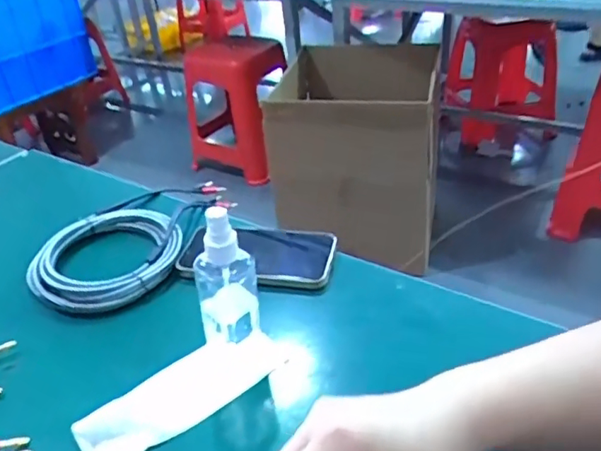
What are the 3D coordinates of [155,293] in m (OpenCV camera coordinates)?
(-0.135, 0.064, 0.519)

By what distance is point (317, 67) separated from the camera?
175.4 centimetres

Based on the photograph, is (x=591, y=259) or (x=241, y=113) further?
(x=241, y=113)

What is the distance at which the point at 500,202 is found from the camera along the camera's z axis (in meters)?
2.032

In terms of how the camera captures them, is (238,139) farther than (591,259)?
Yes

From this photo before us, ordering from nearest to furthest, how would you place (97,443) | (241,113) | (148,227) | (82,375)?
(97,443), (82,375), (148,227), (241,113)

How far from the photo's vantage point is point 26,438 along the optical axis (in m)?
0.399

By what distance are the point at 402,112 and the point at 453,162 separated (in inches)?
30.31

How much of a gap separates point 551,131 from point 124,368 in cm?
186.9

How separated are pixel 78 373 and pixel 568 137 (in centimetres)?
195.9

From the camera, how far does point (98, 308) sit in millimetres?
509

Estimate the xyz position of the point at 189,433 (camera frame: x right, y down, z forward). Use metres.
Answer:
(-0.079, 0.148, 0.394)

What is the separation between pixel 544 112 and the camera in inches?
82.55

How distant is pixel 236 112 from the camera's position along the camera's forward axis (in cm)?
200.1

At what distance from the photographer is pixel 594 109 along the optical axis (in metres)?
1.378

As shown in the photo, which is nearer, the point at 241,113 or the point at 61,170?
the point at 61,170

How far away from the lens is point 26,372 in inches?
18.24

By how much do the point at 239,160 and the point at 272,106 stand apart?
758 mm

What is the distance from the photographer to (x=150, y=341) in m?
0.495

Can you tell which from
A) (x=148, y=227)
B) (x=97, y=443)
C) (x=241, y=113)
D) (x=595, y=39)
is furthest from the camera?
(x=595, y=39)

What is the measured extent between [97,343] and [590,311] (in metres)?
1.430

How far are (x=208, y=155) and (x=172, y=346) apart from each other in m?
1.686

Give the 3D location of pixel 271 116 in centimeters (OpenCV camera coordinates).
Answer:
(-7.8, -28.8, 147.3)
